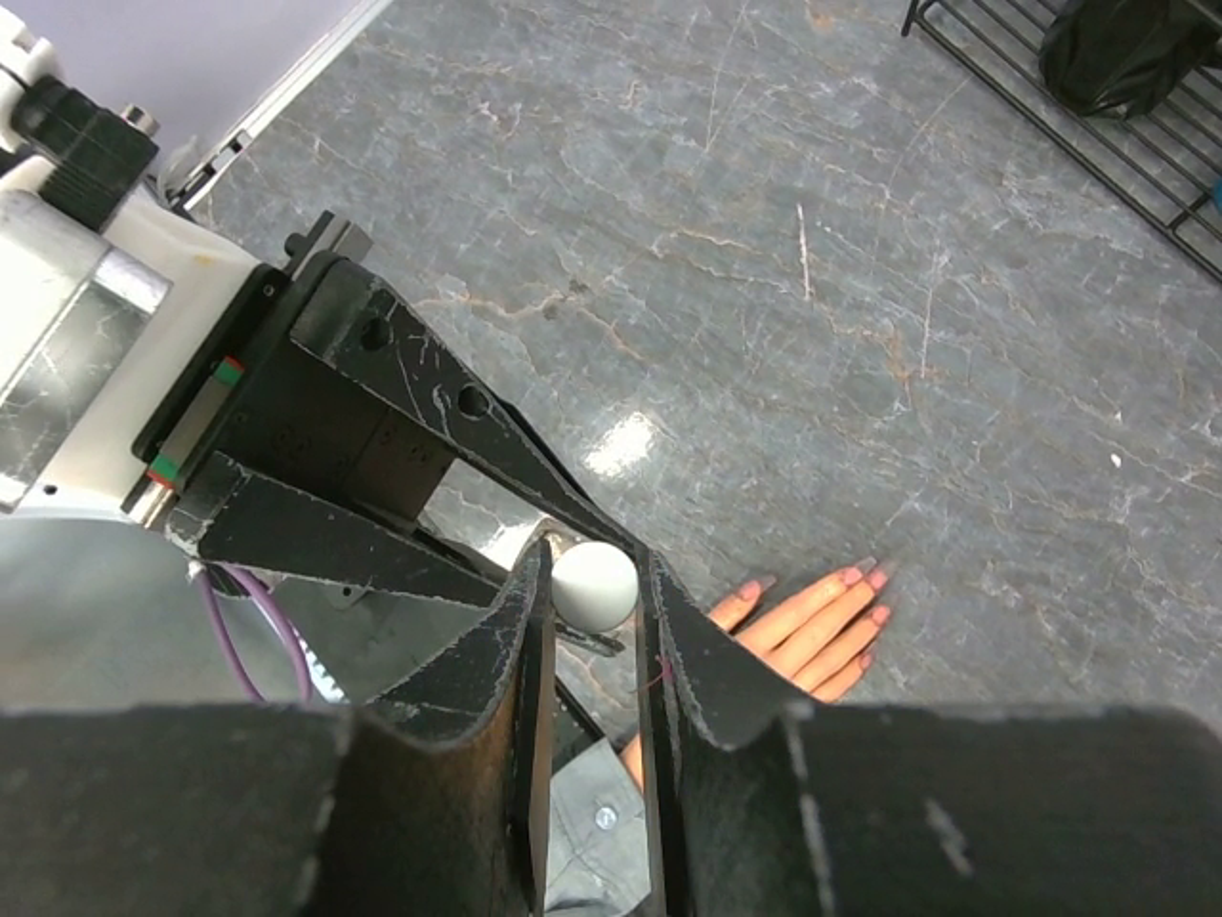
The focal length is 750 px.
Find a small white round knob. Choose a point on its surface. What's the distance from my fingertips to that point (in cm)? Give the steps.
Where the fingertips would meet: pixel (597, 564), depth ≈ 14.9 cm
Small white round knob: pixel (596, 587), depth ≈ 12.6 cm
Forward = object depth - fingertip depth = 12.6 - 14.9 = -2.3 cm
Right of the fingertips ≈ 0.0 cm
Down from the fingertips ≈ 0.1 cm
Total distance = √(forward² + right² + down²) = √((-2.3)² + 0.0² + 0.1²) = 2.3 cm
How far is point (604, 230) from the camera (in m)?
0.527
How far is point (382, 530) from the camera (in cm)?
18.1
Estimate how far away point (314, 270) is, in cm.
15.9
